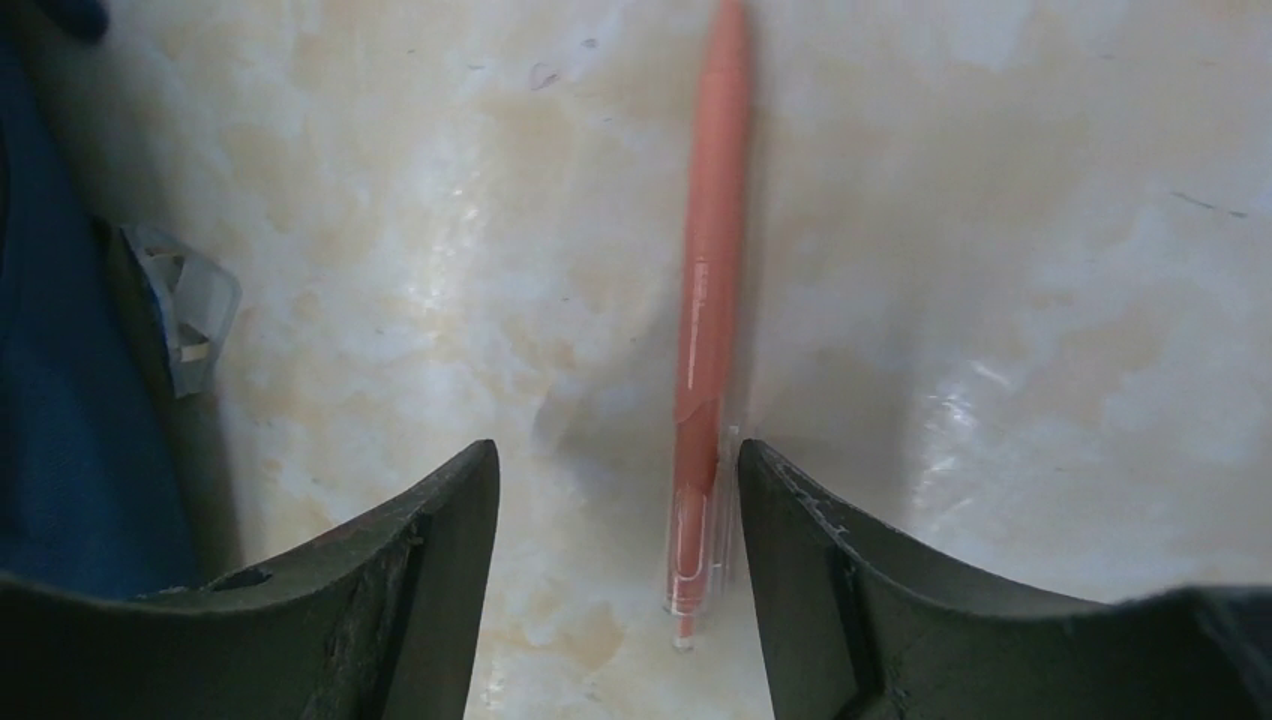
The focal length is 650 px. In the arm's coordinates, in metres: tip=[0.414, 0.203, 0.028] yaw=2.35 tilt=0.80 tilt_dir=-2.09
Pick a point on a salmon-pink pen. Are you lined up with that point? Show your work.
Salmon-pink pen: pixel (717, 168)
Where the gripper would land if lowered vertically: (632, 442)
Offset right in the picture ≈ 0.021 m
Offset up in the picture ≈ 0.064 m
Picture right, in the arm's axes = (cos(yaw), sin(yaw)) = (cos(2.35), sin(2.35)) = (-0.703, 0.711)
Picture up, in the arm's axes = (-sin(yaw), cos(yaw)) = (-0.711, -0.703)
Move = offset right × picture right + offset up × picture up = 0.021 × (-0.703, 0.711) + 0.064 × (-0.711, -0.703) = (-0.060, -0.030) m
Goal = tip + move = (0.414, 0.203) + (-0.060, -0.030) = (0.354, 0.173) m
Distance to move = √((-0.060)² + (-0.030)²) = 0.067 m
Lined up (within 0.02 m)? 0.067 ≥ 0.02, so no
